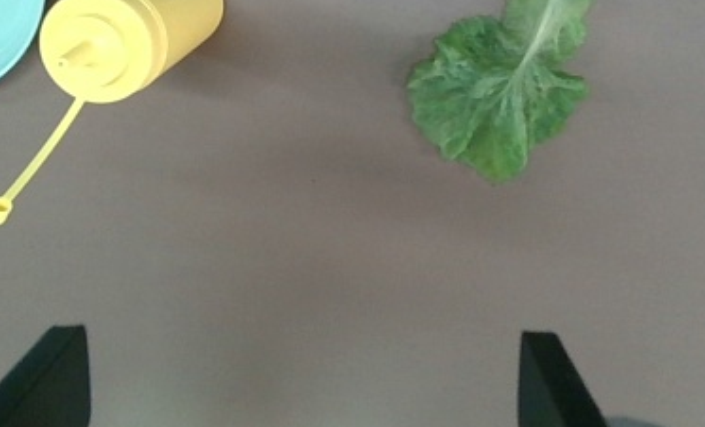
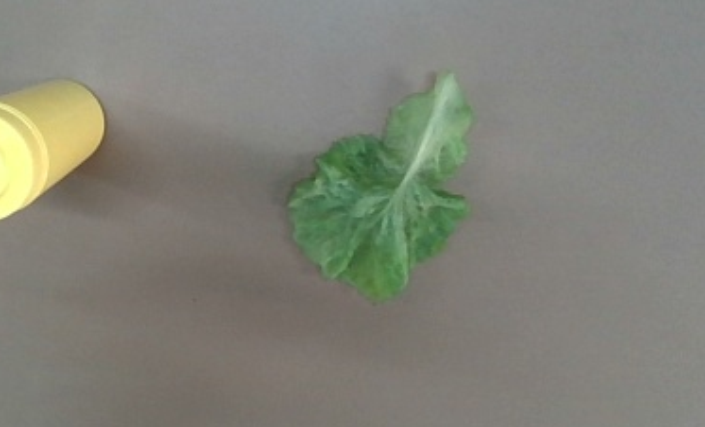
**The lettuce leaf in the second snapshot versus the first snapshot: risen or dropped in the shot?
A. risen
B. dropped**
B

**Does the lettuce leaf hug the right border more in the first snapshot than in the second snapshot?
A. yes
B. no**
A

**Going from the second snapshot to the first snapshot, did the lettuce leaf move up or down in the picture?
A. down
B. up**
B

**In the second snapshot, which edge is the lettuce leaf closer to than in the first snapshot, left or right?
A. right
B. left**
B

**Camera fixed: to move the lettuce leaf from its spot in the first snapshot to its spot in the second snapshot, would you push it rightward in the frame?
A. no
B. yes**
A

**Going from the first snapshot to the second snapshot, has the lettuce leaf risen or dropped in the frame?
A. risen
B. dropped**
B

